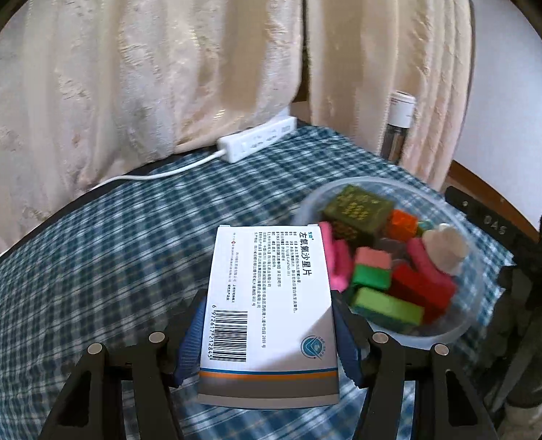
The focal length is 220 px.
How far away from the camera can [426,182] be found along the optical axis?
3.583ft

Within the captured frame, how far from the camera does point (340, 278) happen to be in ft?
0.589

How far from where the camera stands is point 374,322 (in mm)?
157

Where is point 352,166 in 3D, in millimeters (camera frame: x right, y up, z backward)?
(143, 96, -369)

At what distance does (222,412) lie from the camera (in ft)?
0.390

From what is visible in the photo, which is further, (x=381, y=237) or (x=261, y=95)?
(x=261, y=95)

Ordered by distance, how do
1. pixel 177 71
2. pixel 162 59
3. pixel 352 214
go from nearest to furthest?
pixel 352 214, pixel 162 59, pixel 177 71

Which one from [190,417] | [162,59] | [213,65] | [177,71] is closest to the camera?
[190,417]

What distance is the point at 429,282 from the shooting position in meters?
0.159

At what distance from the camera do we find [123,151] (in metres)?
0.347

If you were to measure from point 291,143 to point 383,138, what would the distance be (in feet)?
0.943

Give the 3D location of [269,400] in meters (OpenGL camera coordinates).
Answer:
(0.000, -0.076, -0.072)

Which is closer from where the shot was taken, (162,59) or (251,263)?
(251,263)

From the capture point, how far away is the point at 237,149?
0.380m

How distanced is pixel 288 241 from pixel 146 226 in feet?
0.766

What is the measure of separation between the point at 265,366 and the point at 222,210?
9.09 inches

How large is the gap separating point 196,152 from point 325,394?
0.443 m

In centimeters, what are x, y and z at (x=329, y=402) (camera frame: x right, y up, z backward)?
(2.6, -7.8, -7.0)

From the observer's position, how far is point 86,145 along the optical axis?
0.297 metres

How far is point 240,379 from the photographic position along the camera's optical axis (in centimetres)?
7.8

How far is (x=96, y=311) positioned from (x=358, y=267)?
0.906ft

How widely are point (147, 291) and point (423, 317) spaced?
27.2 cm

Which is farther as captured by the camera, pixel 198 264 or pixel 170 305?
pixel 198 264
